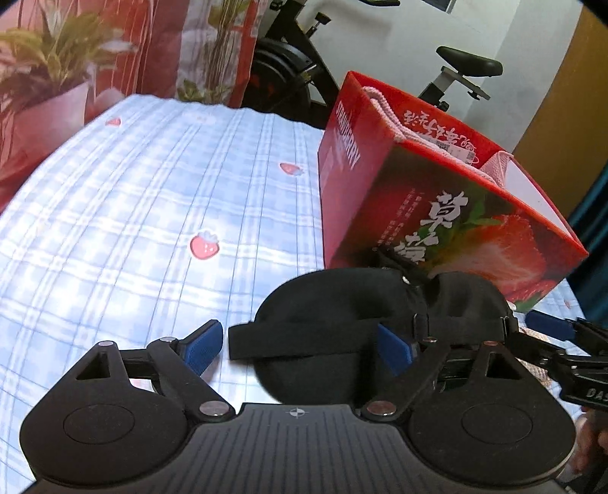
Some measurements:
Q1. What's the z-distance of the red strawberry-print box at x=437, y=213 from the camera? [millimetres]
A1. Looks like 184 mm.

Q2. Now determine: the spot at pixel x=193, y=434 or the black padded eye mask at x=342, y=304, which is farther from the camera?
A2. The black padded eye mask at x=342, y=304 lies farther out.

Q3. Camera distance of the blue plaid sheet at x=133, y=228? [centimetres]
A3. Looks like 20.8 cm.

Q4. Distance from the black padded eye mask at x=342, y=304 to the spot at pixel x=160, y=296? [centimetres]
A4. About 12.4 cm apart.

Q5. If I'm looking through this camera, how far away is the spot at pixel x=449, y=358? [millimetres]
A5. Roughly 84 mm.

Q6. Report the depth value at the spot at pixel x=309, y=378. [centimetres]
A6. Depth: 15.9 cm.

